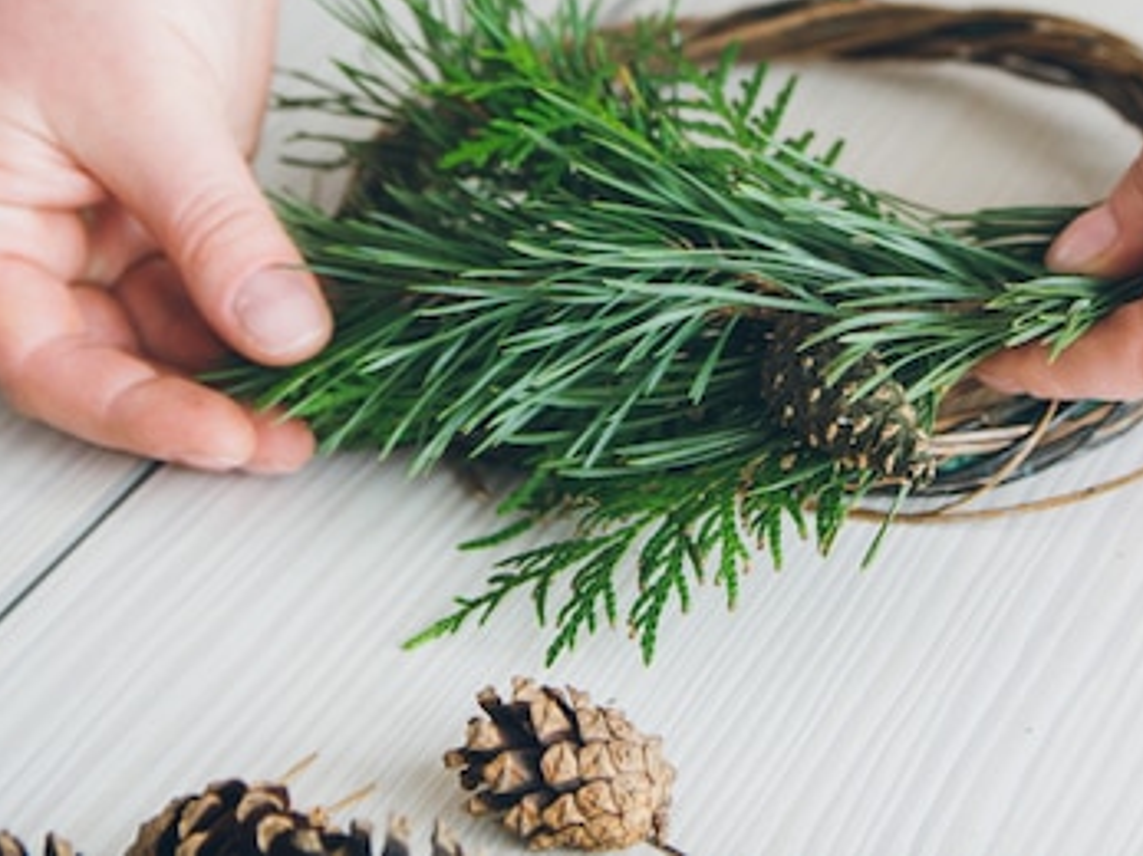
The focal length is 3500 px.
Where along the depth axis is the small pine cone near [844, 403], counting from the camera? I need it in mm.
659
